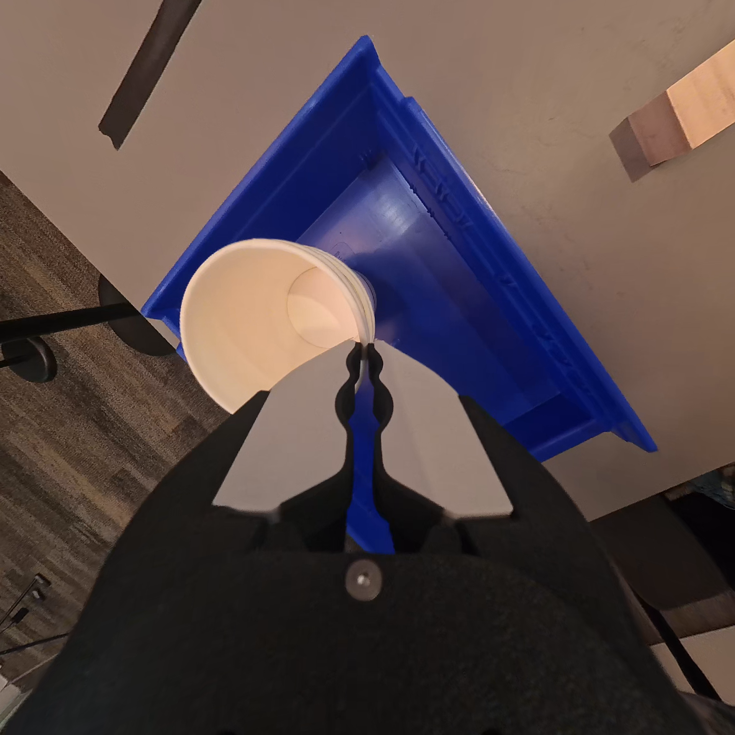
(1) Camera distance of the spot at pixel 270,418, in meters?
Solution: 0.085 meters.
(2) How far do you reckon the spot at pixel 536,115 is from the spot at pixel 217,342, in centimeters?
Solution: 27.1 centimeters.
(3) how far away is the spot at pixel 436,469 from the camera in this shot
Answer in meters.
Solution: 0.072 meters.
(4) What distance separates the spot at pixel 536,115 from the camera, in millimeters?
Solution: 224 millimeters.
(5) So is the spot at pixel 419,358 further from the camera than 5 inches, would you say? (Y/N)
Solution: Y.
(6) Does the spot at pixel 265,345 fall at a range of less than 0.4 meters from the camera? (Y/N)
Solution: Y.
